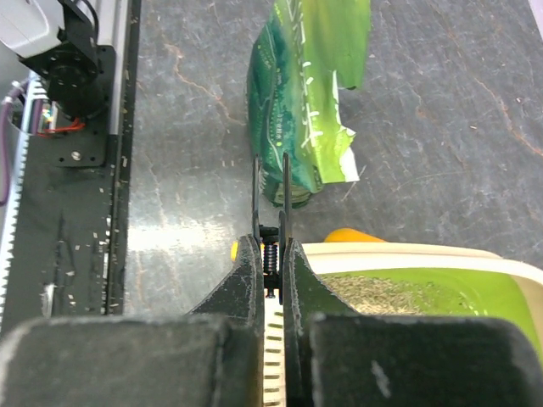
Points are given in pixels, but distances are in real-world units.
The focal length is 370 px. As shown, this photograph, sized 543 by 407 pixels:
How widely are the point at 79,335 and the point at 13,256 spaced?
0.520 meters

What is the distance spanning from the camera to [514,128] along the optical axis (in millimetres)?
578

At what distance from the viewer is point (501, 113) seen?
0.585 meters

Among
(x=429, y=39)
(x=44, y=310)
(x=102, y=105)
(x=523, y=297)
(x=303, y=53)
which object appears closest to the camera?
(x=303, y=53)

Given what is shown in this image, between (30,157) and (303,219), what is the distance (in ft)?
1.239

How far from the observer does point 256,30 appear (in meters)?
0.600

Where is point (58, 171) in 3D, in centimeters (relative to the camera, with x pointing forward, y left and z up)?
(49.4, 28.5, 4.3)

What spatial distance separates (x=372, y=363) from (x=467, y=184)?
584 mm

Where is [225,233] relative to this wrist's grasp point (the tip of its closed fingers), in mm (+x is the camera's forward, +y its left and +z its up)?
(340, 63, -22)

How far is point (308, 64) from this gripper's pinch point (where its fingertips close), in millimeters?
230

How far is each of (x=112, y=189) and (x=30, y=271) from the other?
0.138 meters

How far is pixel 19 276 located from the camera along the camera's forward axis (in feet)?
1.471

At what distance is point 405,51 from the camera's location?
2.003ft

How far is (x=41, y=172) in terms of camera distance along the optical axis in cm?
49.1

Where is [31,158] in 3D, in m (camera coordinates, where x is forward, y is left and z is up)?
(0.496, 0.321, 0.060)

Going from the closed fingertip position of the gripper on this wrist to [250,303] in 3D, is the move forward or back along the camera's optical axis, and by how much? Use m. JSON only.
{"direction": "back", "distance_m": 0.065}

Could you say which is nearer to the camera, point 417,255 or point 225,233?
point 417,255

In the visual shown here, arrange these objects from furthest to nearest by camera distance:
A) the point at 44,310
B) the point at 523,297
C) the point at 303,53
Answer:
the point at 44,310 > the point at 523,297 > the point at 303,53

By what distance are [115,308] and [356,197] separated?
34.8 centimetres

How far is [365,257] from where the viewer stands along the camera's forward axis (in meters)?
0.365

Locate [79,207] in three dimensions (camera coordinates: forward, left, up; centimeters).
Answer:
(48.2, 25.0, -0.5)

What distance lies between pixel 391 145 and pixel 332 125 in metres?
0.265

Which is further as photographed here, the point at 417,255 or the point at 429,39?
the point at 429,39

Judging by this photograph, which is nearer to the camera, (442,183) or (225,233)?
(225,233)

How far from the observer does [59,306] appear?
0.443 m

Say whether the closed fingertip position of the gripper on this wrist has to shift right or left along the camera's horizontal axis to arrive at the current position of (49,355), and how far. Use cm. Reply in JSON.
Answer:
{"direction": "left", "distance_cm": 2.2}

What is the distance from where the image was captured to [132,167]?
0.509m
